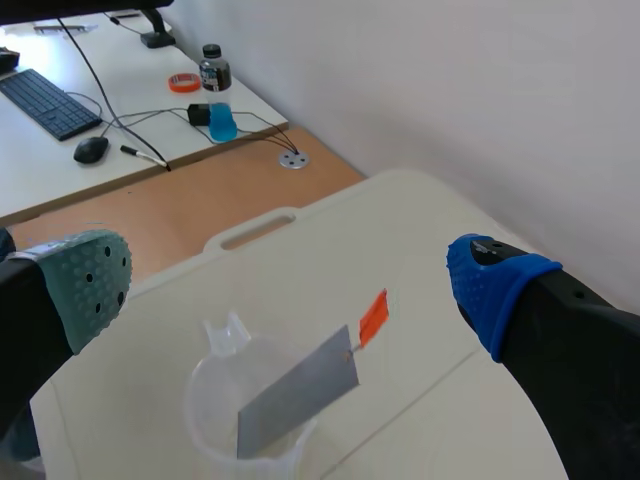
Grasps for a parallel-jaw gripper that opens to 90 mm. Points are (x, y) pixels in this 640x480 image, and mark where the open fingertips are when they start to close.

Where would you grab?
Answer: [[266, 376], [379, 365]]

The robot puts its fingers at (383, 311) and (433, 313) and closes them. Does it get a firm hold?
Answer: No

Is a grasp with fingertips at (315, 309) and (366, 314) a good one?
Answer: No

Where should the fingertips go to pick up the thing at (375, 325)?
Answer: [[358, 313], [388, 339]]

